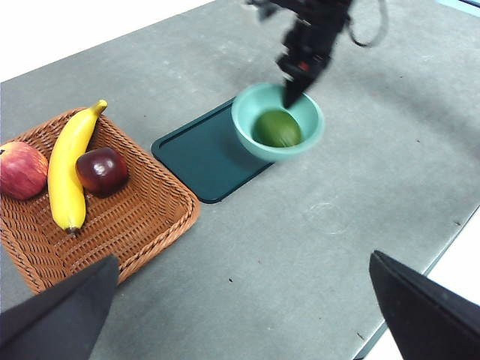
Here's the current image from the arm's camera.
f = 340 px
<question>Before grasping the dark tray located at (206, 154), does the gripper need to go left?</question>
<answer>yes</answer>
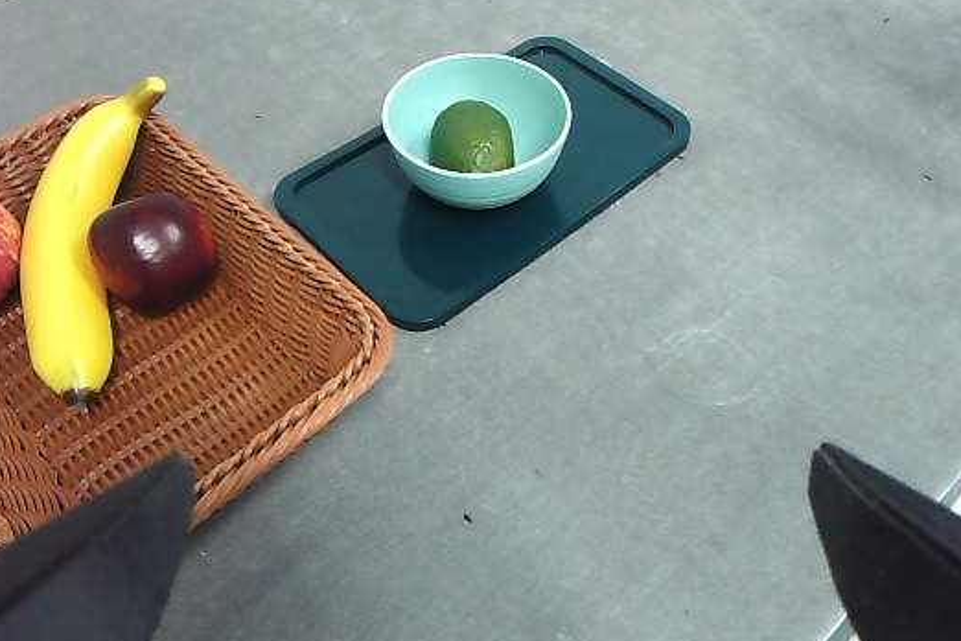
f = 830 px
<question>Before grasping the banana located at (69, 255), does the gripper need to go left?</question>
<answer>yes</answer>
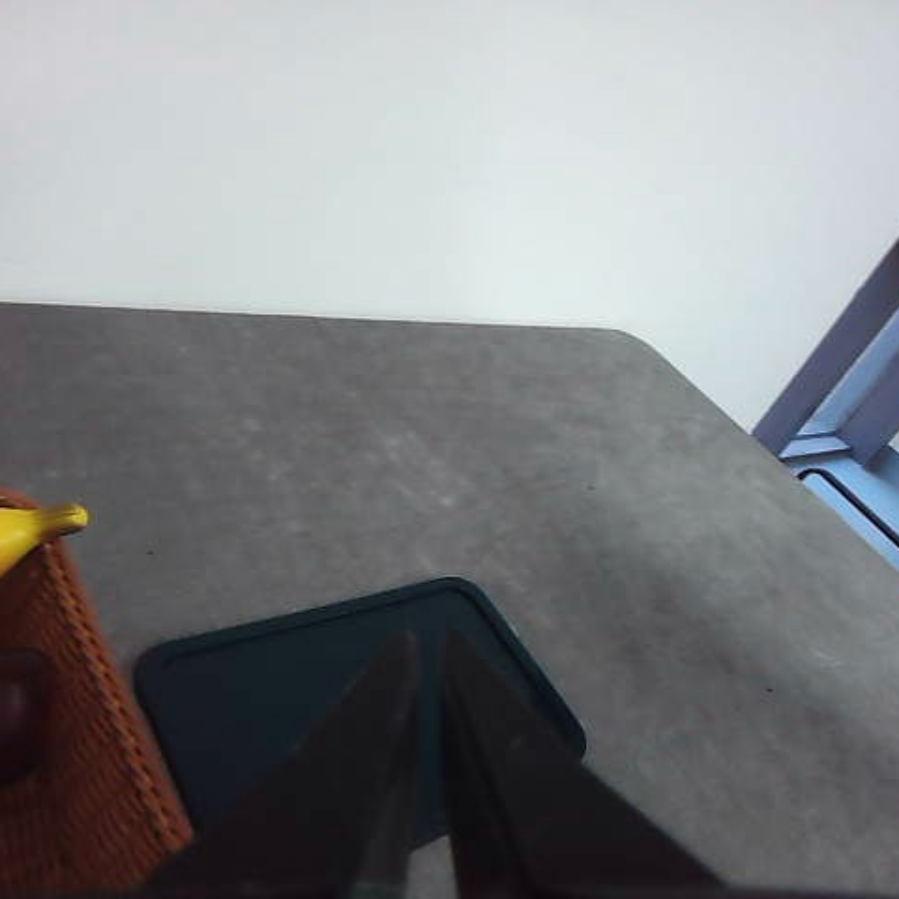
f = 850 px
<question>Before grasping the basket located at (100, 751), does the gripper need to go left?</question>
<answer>yes</answer>
